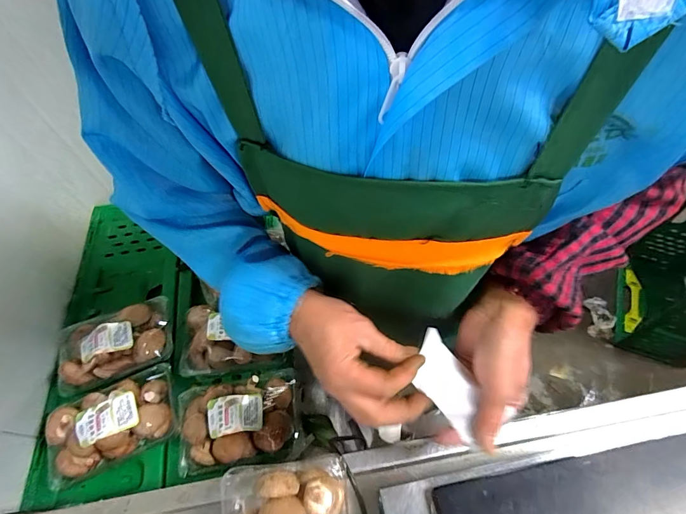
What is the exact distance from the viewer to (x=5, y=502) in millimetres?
539

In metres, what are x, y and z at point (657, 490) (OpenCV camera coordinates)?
(0.283, 0.210, 0.336)

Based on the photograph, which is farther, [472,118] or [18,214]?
[18,214]

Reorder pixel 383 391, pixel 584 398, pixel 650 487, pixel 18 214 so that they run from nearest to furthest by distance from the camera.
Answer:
pixel 383 391 → pixel 650 487 → pixel 18 214 → pixel 584 398

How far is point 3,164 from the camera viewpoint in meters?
0.721

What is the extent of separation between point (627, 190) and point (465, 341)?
0.614 ft

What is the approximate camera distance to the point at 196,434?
536 mm

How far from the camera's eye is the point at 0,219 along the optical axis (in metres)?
0.720

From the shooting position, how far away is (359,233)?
0.279 meters

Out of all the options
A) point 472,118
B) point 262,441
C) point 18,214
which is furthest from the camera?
point 18,214

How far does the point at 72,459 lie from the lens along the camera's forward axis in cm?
53.8

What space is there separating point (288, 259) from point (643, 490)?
1.264 ft

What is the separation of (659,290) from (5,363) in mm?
1884

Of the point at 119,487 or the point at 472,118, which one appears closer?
the point at 472,118

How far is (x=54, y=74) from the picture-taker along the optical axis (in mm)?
854

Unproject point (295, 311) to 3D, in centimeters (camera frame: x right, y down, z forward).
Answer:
(-4.4, 5.0, 34.2)

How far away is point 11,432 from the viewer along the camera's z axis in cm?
56.8

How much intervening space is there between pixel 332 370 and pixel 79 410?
1.600 feet

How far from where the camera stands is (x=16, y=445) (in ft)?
1.879

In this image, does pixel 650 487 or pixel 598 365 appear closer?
pixel 650 487

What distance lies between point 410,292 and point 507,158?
157mm

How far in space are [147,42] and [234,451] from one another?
0.503 meters

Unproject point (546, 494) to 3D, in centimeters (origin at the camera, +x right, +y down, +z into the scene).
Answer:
(18.5, 21.7, 34.0)
